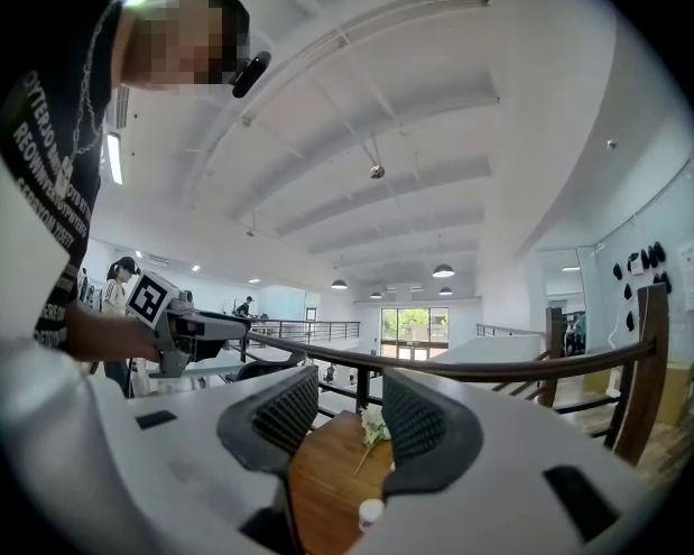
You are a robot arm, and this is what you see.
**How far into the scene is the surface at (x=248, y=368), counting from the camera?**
approx. 501 mm

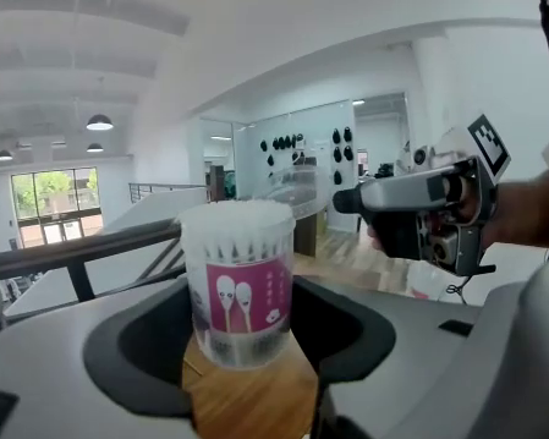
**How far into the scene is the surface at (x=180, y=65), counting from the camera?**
approx. 2167 mm

